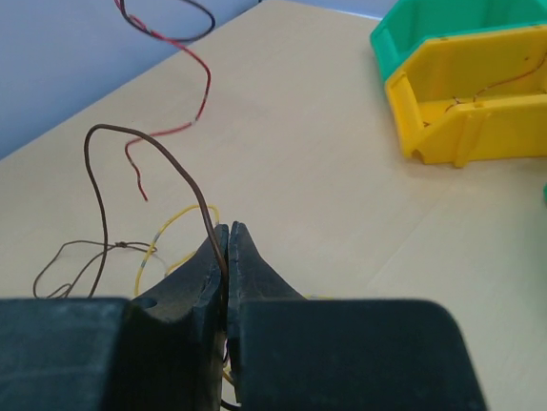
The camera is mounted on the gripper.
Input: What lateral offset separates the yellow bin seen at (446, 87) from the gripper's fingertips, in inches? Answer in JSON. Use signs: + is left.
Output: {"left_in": -9.4}
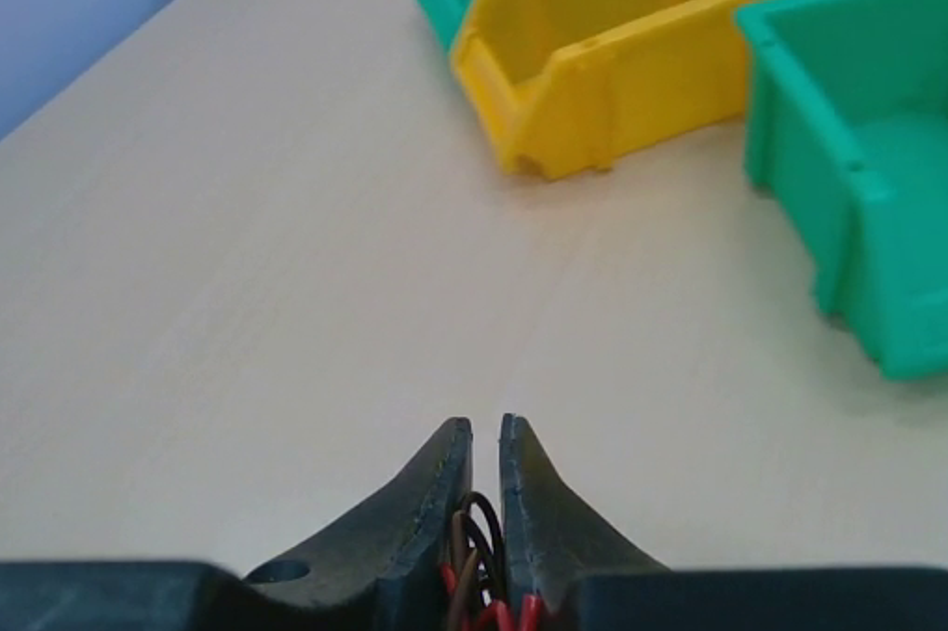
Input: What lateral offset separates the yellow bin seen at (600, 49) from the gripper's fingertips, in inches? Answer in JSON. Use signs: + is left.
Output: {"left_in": -1.9}
